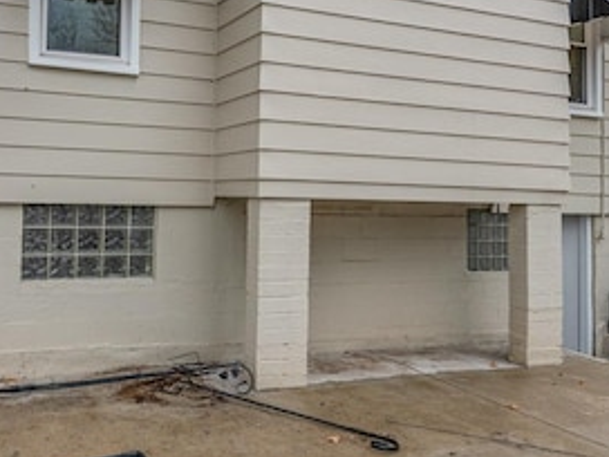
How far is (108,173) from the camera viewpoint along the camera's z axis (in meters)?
5.03

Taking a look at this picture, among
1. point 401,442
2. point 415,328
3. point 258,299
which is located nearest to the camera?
point 401,442

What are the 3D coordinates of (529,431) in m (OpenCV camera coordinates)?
(1.31, 1.21, 4.65)

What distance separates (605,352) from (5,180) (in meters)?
6.59

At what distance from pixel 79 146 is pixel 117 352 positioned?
161cm

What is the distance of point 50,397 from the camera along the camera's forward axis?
4554 millimetres

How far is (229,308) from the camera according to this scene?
18.6 ft

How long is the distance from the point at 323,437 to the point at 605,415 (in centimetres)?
205

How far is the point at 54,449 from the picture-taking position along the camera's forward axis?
374cm

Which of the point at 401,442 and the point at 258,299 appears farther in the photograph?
the point at 258,299

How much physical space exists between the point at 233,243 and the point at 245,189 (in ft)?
2.49

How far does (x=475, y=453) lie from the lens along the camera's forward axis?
4193 millimetres

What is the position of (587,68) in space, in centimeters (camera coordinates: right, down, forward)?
(294, -175, 786)

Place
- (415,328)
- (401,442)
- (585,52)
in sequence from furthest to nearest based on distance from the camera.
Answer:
(585,52) > (415,328) > (401,442)

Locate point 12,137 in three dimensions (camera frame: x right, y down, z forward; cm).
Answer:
(-213, -65, 462)

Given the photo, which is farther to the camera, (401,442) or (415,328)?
(415,328)

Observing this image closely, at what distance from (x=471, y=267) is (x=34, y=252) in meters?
4.11

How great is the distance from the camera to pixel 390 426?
4.52 meters

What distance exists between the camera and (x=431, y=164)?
18.7ft

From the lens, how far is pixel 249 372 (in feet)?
16.7

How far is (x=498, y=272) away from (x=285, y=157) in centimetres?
306

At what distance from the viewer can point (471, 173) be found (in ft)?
19.3

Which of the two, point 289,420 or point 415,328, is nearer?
point 289,420
